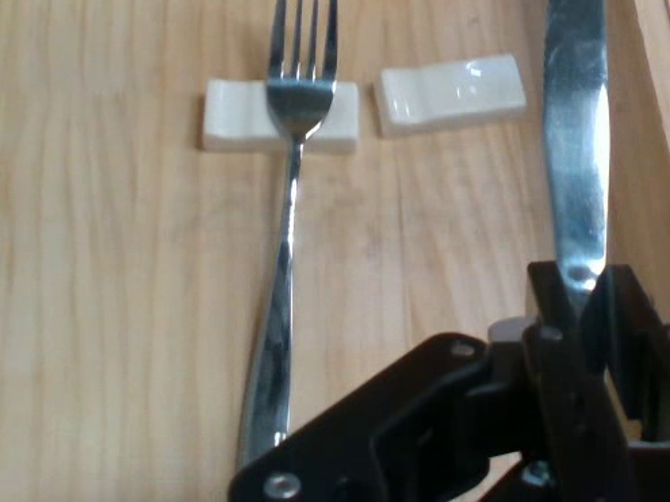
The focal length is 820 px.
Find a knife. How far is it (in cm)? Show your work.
Location: (575, 42)
Edges: (544, 92), (607, 92)
Size in pixels = 607 − 544 = 63 px
Real size ≈ 1.3 cm
Distance from the camera = focal length × real size / size in pixels = 820 × 1.3 / 63 = 16.9 cm
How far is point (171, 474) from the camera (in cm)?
34.2
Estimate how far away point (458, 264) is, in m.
0.397
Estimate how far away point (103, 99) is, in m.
0.402
